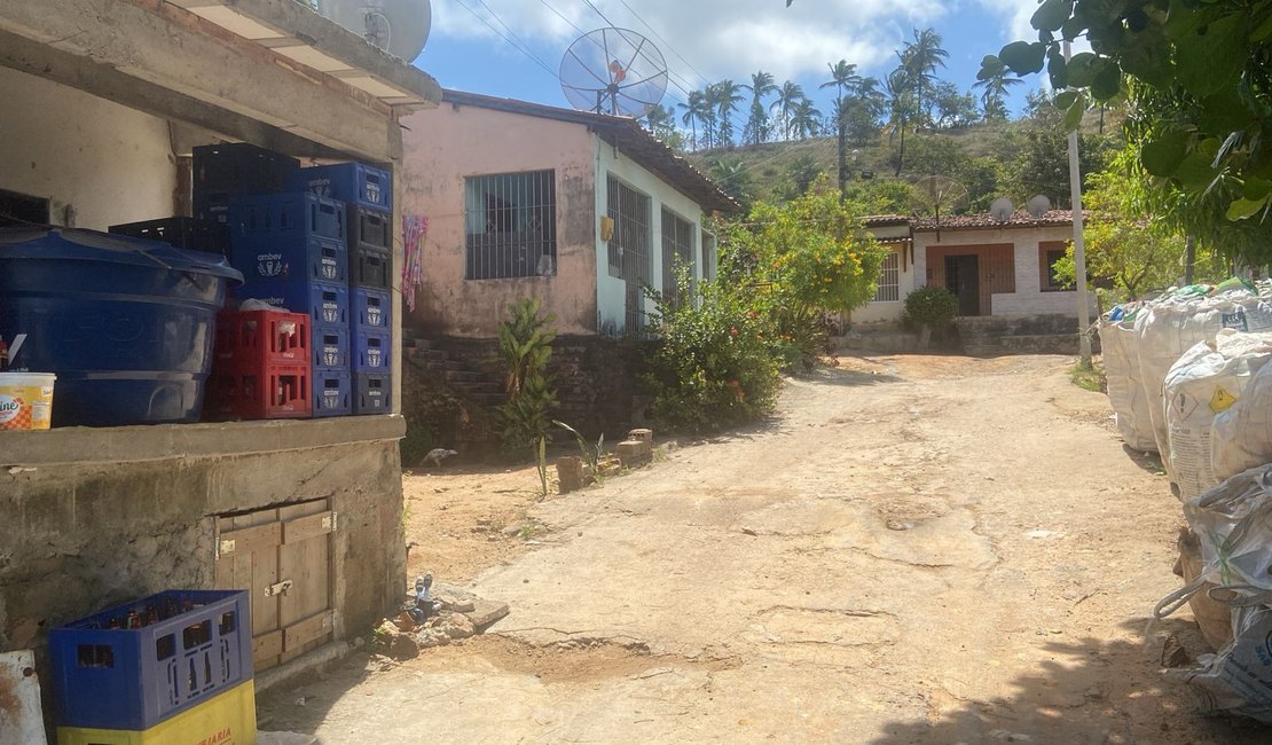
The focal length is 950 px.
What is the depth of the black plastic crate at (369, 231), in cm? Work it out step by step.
Edge pixels: (350, 205), (389, 251)
Real span ≈ 32.0 cm
Apparent span = √((389 − 350)² + (251 − 205)²) = 60 px
Distance = focal length × real span / apparent span = 950 × 32.0 / 60 = 506.7 cm
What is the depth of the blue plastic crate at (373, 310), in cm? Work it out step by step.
Edge pixels: (369, 288), (369, 329)
Real span ≈ 21.5 cm
Apparent span = 329 − 288 = 41 px
Distance = focal length × real span / apparent span = 950 × 21.5 / 41 = 498.2 cm
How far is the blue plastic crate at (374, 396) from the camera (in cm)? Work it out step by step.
Edge pixels: (372, 372), (372, 414)
Real span ≈ 22.8 cm
Apparent span = 414 − 372 = 42 px
Distance = focal length × real span / apparent span = 950 × 22.8 / 42 = 515.7 cm
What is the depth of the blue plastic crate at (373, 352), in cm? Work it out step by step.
Edge pixels: (370, 328), (370, 372)
Real span ≈ 23.5 cm
Apparent span = 372 − 328 = 44 px
Distance = focal length × real span / apparent span = 950 × 23.5 / 44 = 507.4 cm
